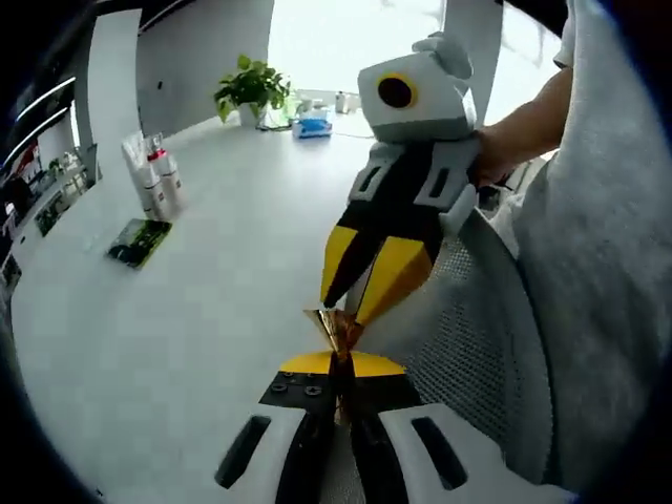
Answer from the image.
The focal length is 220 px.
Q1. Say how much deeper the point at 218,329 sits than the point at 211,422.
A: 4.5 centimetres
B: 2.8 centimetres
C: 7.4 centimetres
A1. C: 7.4 centimetres

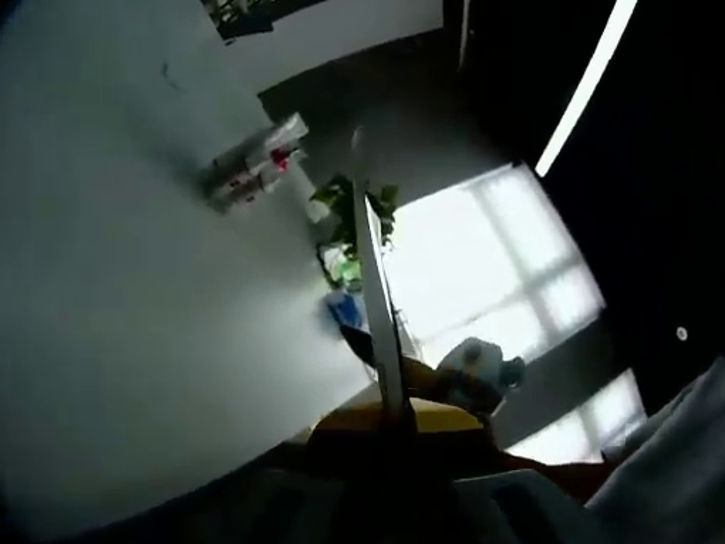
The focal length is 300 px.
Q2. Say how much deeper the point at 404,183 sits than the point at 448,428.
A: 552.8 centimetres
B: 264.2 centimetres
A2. B: 264.2 centimetres

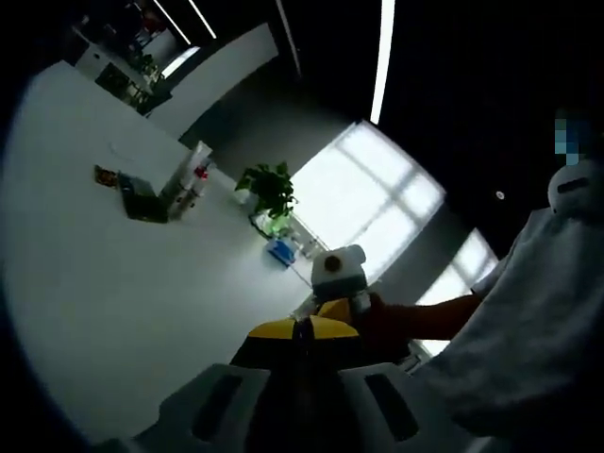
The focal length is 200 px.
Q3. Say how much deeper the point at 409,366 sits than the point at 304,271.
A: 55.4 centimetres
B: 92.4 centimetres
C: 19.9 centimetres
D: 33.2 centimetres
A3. A: 55.4 centimetres

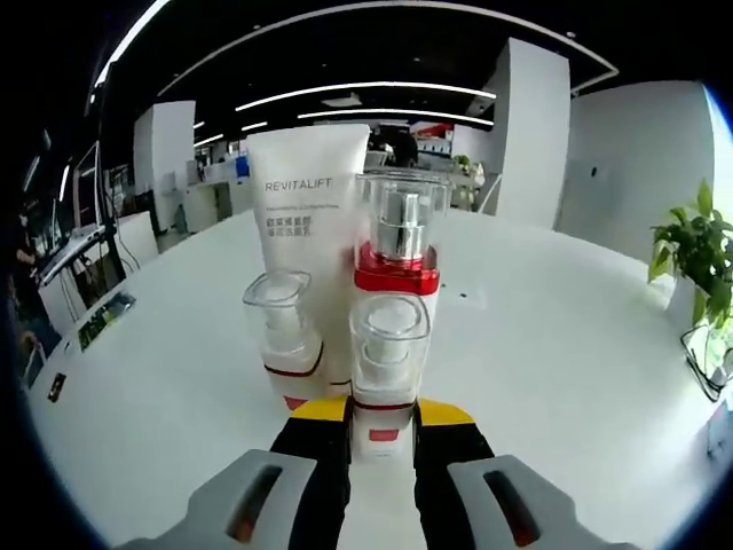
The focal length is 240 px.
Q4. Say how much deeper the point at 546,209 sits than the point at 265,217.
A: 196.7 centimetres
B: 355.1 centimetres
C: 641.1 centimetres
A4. A: 196.7 centimetres

